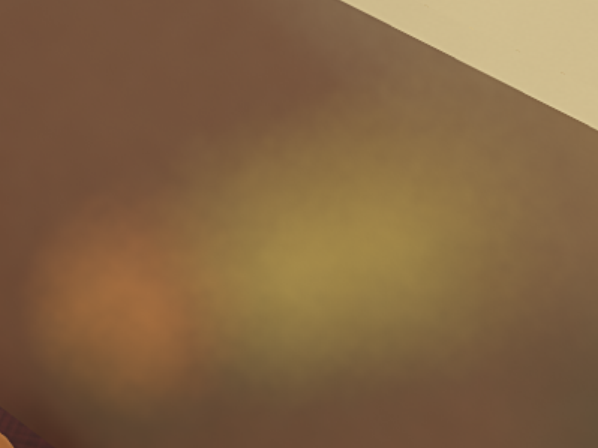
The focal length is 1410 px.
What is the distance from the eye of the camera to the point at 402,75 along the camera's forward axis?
0.229m

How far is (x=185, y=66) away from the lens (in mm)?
277

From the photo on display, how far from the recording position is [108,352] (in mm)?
427

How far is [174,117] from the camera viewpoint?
29.5cm

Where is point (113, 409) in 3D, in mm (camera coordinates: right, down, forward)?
(-60, 60, 463)

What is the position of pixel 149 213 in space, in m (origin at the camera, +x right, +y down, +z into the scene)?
(-0.035, -0.003, 0.337)

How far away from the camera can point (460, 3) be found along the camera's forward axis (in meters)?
0.225

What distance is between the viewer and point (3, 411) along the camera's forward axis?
55.9 centimetres

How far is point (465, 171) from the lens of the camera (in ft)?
0.773

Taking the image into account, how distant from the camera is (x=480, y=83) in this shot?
0.711 ft

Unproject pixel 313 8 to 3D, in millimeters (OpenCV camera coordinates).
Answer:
(2, -36, 234)

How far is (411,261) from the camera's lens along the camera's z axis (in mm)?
268
